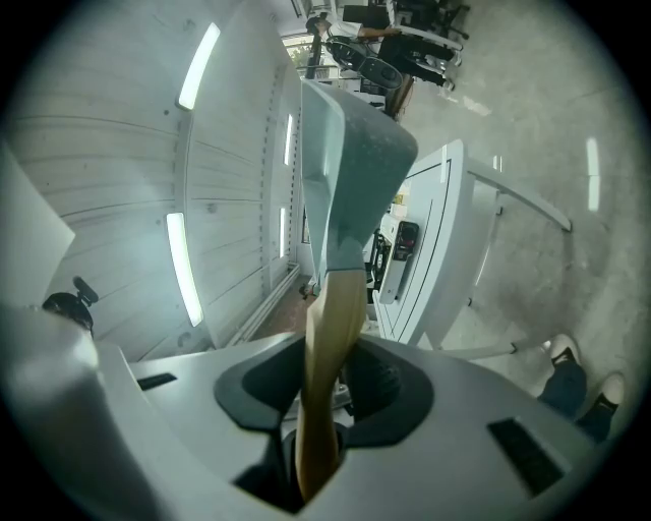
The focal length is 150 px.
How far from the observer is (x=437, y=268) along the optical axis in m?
0.343

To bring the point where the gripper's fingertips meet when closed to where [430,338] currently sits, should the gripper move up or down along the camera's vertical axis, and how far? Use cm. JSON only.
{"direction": "down", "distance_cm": 28.9}

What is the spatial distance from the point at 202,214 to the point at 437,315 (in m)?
2.487

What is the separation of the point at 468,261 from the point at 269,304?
3.619m

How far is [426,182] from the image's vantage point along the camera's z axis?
41.4 cm

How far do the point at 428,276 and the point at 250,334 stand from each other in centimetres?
310.3

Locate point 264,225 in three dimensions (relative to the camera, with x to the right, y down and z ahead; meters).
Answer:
(-1.401, -0.763, 3.282)

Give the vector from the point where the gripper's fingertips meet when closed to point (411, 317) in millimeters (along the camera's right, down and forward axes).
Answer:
(280, 137, 334)

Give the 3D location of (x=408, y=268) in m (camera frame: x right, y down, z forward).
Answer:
(0.299, 0.033, 0.523)

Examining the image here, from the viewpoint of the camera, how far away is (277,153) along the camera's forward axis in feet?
9.901

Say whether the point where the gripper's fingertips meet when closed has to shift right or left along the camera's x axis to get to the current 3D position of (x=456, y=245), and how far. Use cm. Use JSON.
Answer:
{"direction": "right", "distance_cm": 32.6}

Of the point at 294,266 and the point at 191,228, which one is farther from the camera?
the point at 294,266

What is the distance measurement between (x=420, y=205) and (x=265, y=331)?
340.2cm

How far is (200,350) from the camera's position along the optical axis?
171.5 cm

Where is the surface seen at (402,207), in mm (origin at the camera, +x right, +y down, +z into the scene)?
(347, -240, 644)

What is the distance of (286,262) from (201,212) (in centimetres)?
328.4

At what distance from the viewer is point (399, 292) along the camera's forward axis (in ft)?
1.905

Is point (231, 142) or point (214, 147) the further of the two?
point (231, 142)

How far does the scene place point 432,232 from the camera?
380 millimetres

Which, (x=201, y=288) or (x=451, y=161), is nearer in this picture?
(x=451, y=161)

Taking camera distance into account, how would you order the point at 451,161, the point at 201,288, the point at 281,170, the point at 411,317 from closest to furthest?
the point at 451,161
the point at 411,317
the point at 201,288
the point at 281,170

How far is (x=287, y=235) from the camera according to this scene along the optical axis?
14.844 feet

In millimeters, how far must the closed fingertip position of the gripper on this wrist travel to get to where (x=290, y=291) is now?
4637

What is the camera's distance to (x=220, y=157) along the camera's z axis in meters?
1.696

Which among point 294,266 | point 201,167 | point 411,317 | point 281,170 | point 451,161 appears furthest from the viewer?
point 294,266

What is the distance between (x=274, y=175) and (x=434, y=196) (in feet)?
11.632

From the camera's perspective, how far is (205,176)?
1.565m
